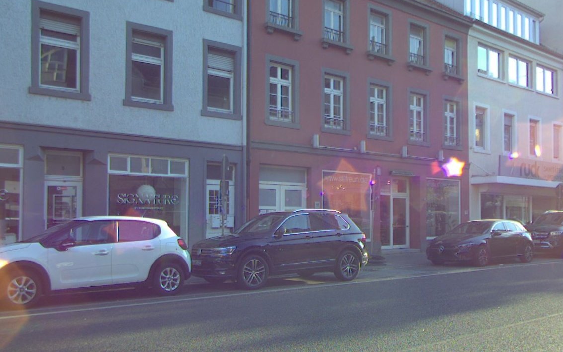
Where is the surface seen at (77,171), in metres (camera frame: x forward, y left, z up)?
(12.95, 5.48, 0.10)

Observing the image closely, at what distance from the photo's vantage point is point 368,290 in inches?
366

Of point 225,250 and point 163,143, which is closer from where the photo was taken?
point 225,250

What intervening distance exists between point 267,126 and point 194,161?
2935 mm

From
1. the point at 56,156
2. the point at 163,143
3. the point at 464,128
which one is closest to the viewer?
the point at 56,156

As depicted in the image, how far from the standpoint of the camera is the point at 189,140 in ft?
46.9

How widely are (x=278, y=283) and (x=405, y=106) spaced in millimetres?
12182

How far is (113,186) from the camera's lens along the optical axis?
718 inches

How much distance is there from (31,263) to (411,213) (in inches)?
635

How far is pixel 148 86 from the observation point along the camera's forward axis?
15.6 m

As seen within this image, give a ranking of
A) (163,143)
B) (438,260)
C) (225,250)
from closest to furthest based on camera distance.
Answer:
(225,250)
(163,143)
(438,260)

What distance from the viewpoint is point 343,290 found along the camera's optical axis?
365 inches

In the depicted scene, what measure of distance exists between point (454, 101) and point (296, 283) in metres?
15.3

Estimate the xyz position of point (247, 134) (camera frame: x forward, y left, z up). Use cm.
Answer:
(1547, 110, 124)

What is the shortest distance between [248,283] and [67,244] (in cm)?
359

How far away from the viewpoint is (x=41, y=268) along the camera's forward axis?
7989 millimetres

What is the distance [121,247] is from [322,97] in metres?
10.7

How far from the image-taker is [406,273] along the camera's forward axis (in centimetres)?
1210

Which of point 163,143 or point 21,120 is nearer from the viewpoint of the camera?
point 21,120

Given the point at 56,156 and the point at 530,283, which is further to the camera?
the point at 56,156

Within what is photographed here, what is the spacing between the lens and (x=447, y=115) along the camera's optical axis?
22.4 metres

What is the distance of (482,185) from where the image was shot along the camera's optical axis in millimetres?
22777

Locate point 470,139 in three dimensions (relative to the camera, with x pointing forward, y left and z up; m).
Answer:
(22.94, -8.67, 1.60)
